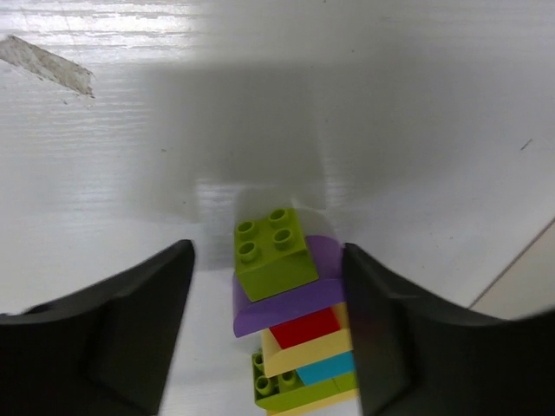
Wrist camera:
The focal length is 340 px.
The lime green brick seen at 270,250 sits 0.5 in from the gripper's fingertips.
